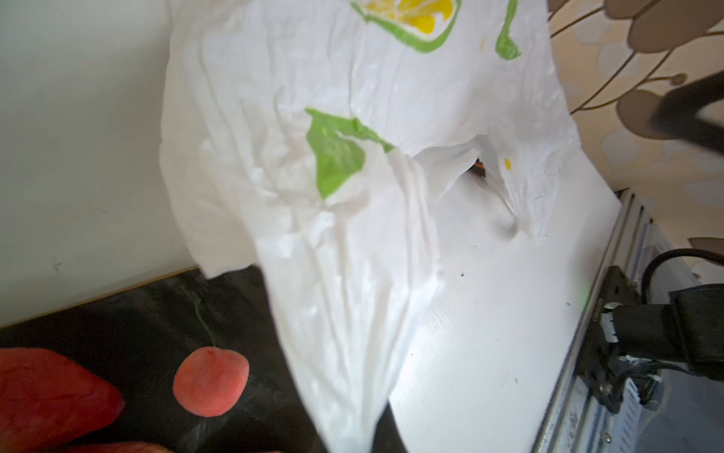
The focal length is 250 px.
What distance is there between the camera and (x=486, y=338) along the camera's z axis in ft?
0.916

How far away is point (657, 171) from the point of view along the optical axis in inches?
18.64

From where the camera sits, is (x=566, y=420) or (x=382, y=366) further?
(x=566, y=420)

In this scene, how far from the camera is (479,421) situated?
0.249 meters

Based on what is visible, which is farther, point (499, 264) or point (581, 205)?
point (581, 205)

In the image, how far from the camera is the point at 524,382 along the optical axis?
0.283 meters

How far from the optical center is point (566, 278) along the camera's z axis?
0.358m

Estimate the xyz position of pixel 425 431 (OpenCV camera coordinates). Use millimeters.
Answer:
(58, 173, 228)

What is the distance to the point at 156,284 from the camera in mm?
170

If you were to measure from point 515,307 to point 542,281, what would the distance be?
0.068 meters

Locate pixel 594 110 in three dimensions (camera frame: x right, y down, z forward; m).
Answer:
(0.452, -0.211, 0.488)

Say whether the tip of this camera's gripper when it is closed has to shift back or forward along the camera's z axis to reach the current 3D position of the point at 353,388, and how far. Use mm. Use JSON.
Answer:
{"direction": "back", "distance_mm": 27}

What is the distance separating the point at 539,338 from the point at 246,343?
0.331 m

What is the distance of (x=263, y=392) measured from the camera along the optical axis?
0.179 m

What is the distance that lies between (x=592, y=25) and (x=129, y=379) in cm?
73.9

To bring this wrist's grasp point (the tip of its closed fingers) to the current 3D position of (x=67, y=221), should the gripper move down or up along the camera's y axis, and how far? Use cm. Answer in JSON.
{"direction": "up", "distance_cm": 5.4}

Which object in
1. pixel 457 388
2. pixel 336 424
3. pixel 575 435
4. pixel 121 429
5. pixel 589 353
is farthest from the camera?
pixel 589 353

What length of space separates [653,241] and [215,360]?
72.8cm

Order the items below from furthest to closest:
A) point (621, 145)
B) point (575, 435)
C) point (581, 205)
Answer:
point (621, 145)
point (581, 205)
point (575, 435)

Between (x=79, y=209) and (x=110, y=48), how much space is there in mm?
136

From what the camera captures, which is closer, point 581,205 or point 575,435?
point 575,435

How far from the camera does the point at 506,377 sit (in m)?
0.276

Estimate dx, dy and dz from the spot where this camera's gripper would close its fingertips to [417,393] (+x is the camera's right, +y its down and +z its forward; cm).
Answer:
(5.3, 9.4, 14.0)

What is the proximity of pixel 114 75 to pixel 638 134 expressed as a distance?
763 mm

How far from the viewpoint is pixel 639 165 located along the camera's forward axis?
1.594 ft

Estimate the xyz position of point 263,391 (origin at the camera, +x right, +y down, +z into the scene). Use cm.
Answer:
(-7.0, 11.0, 17.9)

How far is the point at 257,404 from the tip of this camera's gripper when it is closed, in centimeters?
12.8
